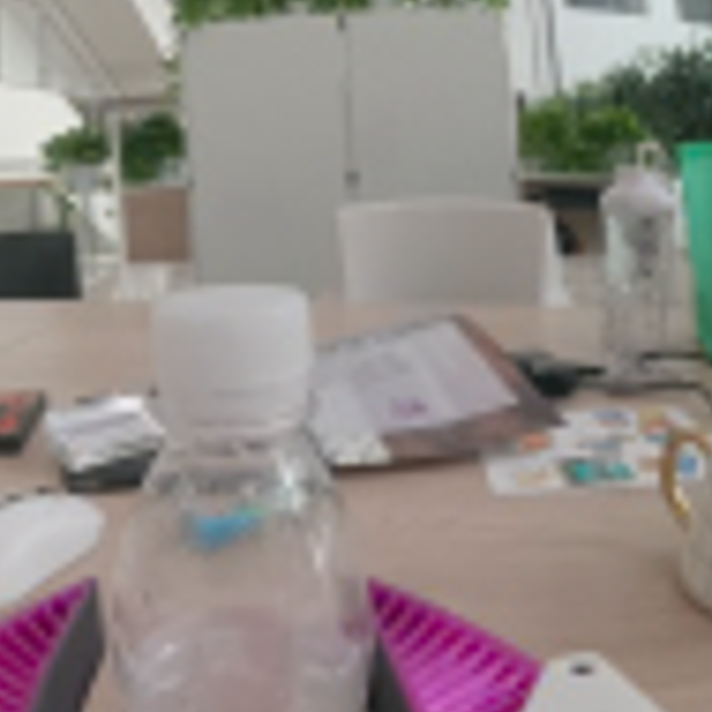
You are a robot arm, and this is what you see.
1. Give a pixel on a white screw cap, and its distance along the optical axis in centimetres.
(236, 356), 11.4 cm
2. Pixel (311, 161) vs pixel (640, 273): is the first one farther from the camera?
yes
